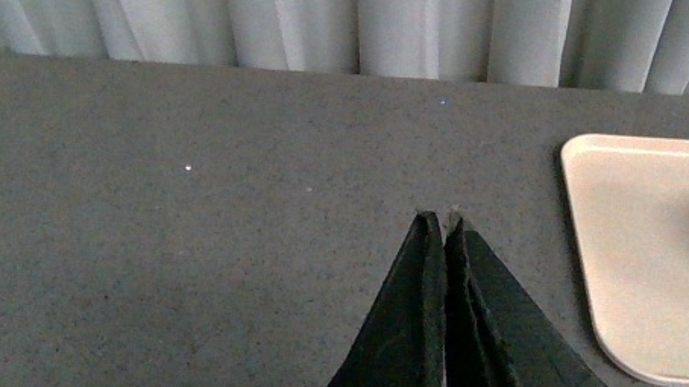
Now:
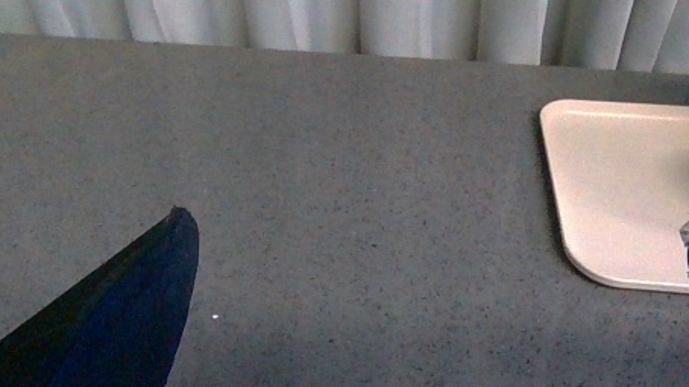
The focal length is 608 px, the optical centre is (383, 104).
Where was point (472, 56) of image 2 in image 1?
[483, 76]
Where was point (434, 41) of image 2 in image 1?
[441, 58]
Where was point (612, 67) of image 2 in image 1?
[639, 89]
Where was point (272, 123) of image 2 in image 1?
[259, 162]
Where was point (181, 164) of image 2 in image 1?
[154, 217]
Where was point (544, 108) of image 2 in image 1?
[565, 144]
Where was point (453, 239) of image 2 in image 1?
hidden
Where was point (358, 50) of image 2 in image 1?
[357, 69]
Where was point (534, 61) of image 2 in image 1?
[552, 82]
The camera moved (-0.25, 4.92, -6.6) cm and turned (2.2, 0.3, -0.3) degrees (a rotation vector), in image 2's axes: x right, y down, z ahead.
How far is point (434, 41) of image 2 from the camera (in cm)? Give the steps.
In image 1: (441, 58)
Lens distortion: small
Corrected for the turn = (441, 58) rotated by (-2.2, -0.3, 0.3) degrees = (438, 82)
Shift in y = 82 - 41 = 41 px
Pixels from centre = 82 - 104 = -22 px
Depth = (focal length * move down - pixels from centre * move ahead) / shift = (608 * 4.92 - (-22) * (-6.6)) / 41 = (2991.36 - 145.2) / 41 = 2846.16 / 41 = 69.4 cm
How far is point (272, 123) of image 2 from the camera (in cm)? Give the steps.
In image 1: (259, 162)
Lens distortion: small
Corrected for the turn = (259, 162) rotated by (-2.2, -0.3, 0.3) degrees = (255, 185)
Shift in y = 185 - 123 = 62 px
Pixels from centre = 185 - 104 = 81 px
Depth = (focal length * move down - pixels from centre * move ahead) / shift = (608 * 4.92 - 81 * (-6.6)) / 62 = (2991.36 - (-534.6)) / 62 = 3525.96 / 62 = 56.9 cm
